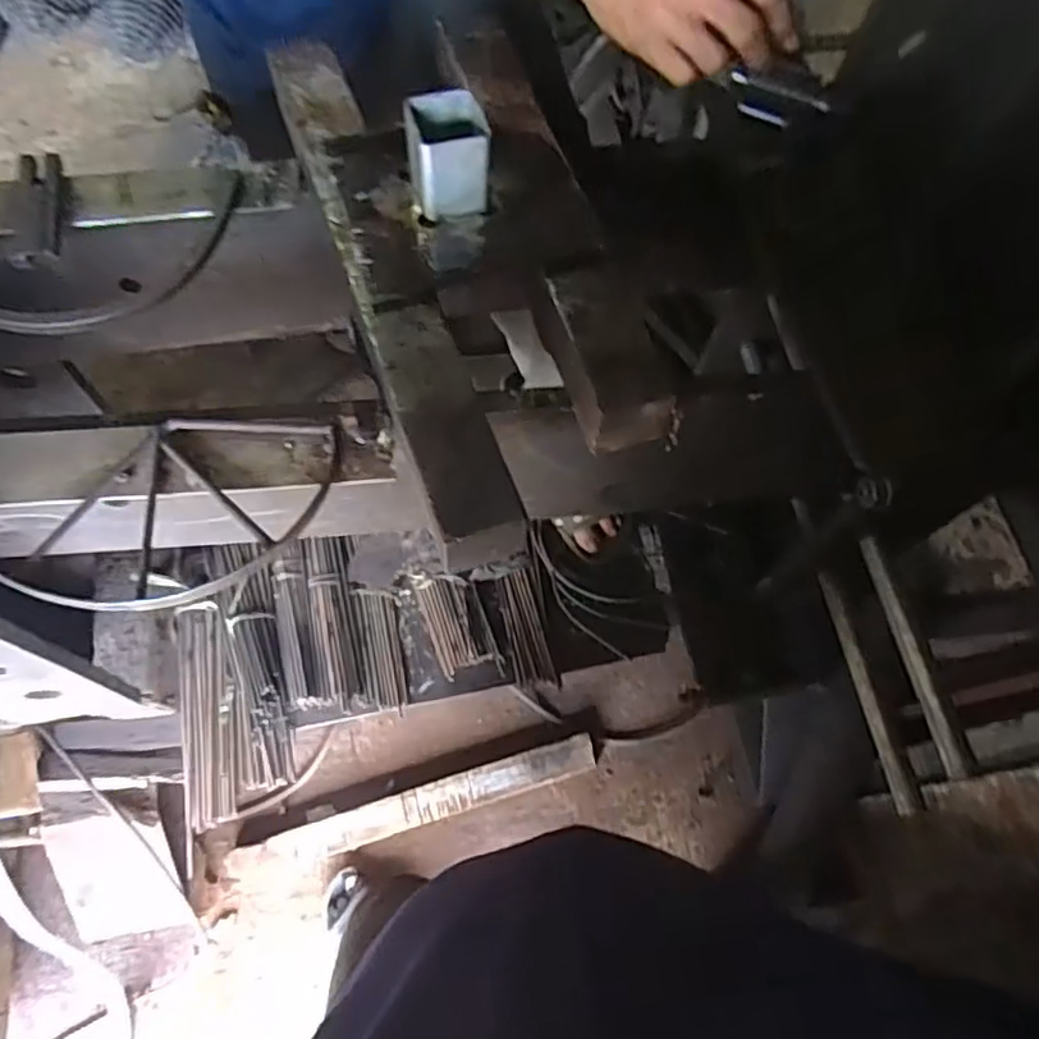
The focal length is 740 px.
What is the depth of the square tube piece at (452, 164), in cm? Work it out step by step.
Endpoints: (441, 90), (458, 219)
Actual span ≈ 8.3 cm
Apparent span = √((458 − 441)² + (219 − 90)²) = 130 px
Distance from the camera = focal length × actual span / apparent span = 740 × 8.3 / 130 = 47.2 cm
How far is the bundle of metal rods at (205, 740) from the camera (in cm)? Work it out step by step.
Endpoints: (182, 607), (193, 878)
Actual span ≈ 34.5 cm
Apparent span = √((193 − 182)² + (878 − 607)²) = 271 px
Distance from the camera = focal length × actual span / apparent span = 740 × 34.5 / 271 = 94.2 cm
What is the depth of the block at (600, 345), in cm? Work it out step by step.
Endpoints: (572, 270), (644, 443)
Actual span ≈ 12.2 cm
Apparent span = √((644 − 572)² + (443 − 270)²) = 187 px
Distance from the camera = focal length × actual span / apparent span = 740 × 12.2 / 187 = 48.3 cm
